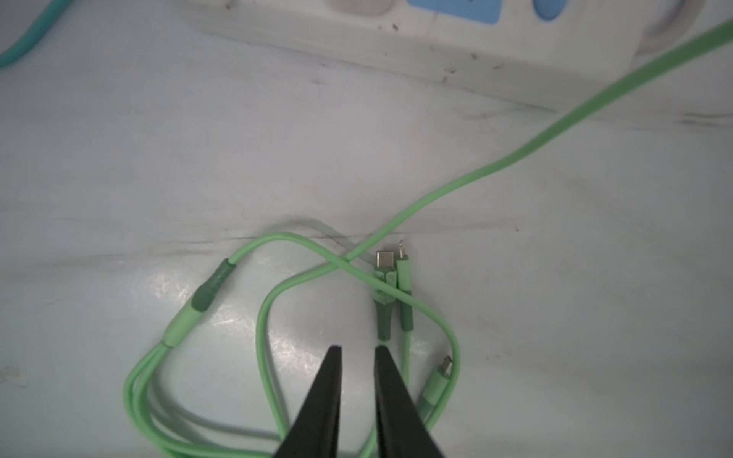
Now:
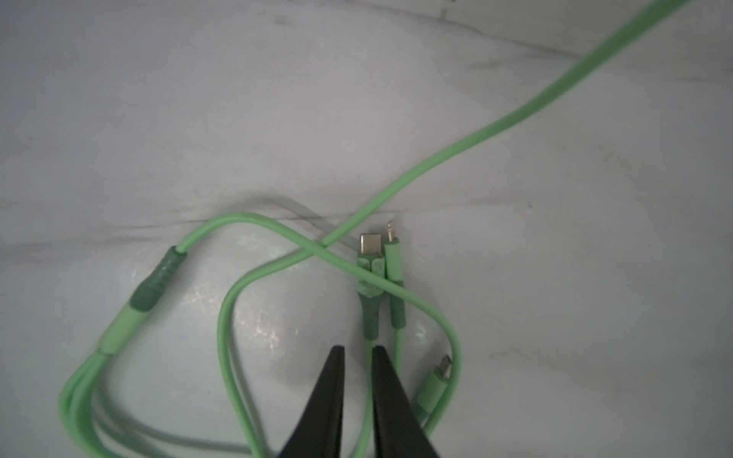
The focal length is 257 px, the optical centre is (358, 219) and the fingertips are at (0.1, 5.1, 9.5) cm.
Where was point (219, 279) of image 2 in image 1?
[259, 286]
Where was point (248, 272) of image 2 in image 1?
[283, 281]
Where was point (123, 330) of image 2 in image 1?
[183, 326]
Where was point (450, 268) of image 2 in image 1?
[451, 280]
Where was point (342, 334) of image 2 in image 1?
[360, 335]
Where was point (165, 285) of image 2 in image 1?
[217, 290]
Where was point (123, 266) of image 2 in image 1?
[180, 274]
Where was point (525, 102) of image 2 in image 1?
[513, 146]
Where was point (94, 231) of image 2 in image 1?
[157, 245]
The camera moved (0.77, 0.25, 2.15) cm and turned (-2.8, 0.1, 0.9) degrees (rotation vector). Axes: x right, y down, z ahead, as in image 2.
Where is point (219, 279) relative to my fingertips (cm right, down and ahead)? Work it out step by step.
Match in image 1: (259, 286)
Lens distortion: small
Corrected for the turn = (259, 286) rotated by (2.8, -0.1, -0.9) degrees = (261, 274)
Disparity in x = 261 − 219 = 42 px
Pixels from centre = 261 − 358 = -97 px
Depth = (focal length × move right − pixels from centre × move ahead) / disparity = (257 × 0.77 − (-97) × 2.15) / 42 = (197.89 − (-208.55)) / 42 = 406.44 / 42 = 9.7 cm
Right of the camera ≈ -5.2 cm
Down from the camera ≈ 2.1 cm
From the fingertips = (right, down, depth) − fingertips = (-5.2, 2.1, 9.7) − (0.1, 5.1, 9.5) = (-5.3, -3.0, 0.2) cm
Would closing now pinch that exact spot? no
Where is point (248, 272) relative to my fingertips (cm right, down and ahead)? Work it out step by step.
Match in image 1: (283, 281)
Lens distortion: small
Corrected for the turn = (283, 281) rotated by (2.8, -0.1, -0.9) degrees = (284, 269)
Disparity in x = 284 − 248 = 36 px
Pixels from centre = 284 − 358 = -74 px
Depth = (focal length × move right − pixels from centre × move ahead) / disparity = (257 × 0.77 − (-74) × 2.15) / 36 = (197.89 − (-159.1)) / 36 = 356.99 / 36 = 9.9 cm
Right of the camera ≈ -4.2 cm
Down from the camera ≈ 1.9 cm
From the fingertips = (right, down, depth) − fingertips = (-4.2, 1.9, 9.9) − (0.1, 5.1, 9.5) = (-4.3, -3.2, 0.4) cm
Would closing now pinch that exact spot? no
